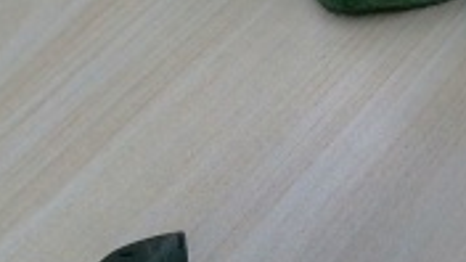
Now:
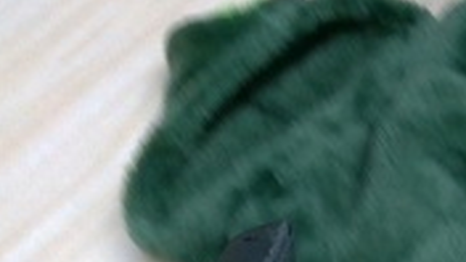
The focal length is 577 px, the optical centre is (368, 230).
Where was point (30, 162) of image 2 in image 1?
out of view
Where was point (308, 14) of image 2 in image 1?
out of view
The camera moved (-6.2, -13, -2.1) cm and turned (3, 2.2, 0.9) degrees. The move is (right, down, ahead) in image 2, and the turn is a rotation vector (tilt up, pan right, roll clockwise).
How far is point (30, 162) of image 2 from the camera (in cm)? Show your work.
Same point in image 1: out of view, so can't triangulate
Depth ~ 22.7 cm
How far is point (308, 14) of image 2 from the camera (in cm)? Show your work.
Same point in image 1: out of view, so can't triangulate
Depth ~ 21.9 cm
